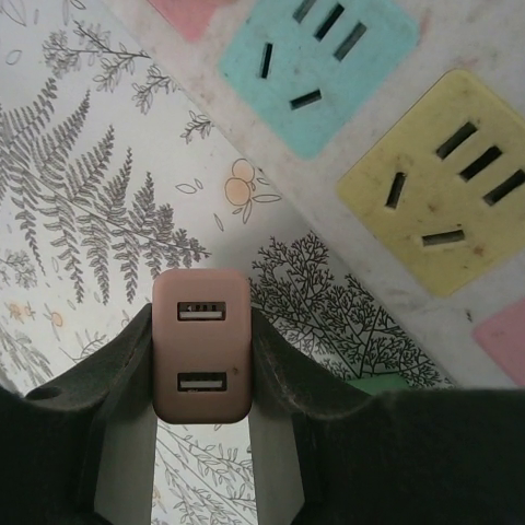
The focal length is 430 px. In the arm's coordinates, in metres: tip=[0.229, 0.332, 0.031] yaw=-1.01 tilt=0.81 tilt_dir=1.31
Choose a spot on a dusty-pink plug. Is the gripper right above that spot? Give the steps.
Dusty-pink plug: at (201, 366)
Where the gripper would land: (232, 300)
Gap right in the image ≈ 0.022 m (measured parallel to the ground, though from here the point appears left of the landing spot)
Gap up in the image ≈ 0.004 m
Image right, in the arm's axes = (cos(yaw), sin(yaw)) = (cos(-1.01), sin(-1.01)) = (0.532, -0.847)
Image up, in the arm's axes = (-sin(yaw), cos(yaw)) = (0.847, 0.532)
Move = gap right × image right + gap up × image up = 0.022 × (0.532, -0.847) + 0.004 × (0.847, 0.532) = (0.015, -0.017) m
Goal = tip + move = (0.229, 0.332) + (0.015, -0.017) = (0.244, 0.315) m
Distance to move = √(0.015² + (-0.017)²) = 0.023 m
Lined up (within 0.02 m)? 0.023 ≥ 0.02, so no
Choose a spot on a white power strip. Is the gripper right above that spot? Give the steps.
White power strip: at (481, 44)
Where the gripper would land: (232, 300)
Gap right in the image ≈ 0.072 m
Gap up in the image ≈ 0.077 m
Image right, in the arm's axes = (cos(yaw), sin(yaw)) = (cos(-1.01), sin(-1.01)) = (0.532, -0.847)
Image up, in the arm's axes = (-sin(yaw), cos(yaw)) = (0.847, 0.532)
Move = gap right × image right + gap up × image up = 0.072 × (0.532, -0.847) + 0.077 × (0.847, 0.532) = (0.104, -0.020) m
Goal = tip + move = (0.229, 0.332) + (0.104, -0.020) = (0.333, 0.312) m
Distance to move = √(0.104² + (-0.020)²) = 0.106 m
Lined up (within 0.02 m)? 0.106 ≥ 0.02, so no
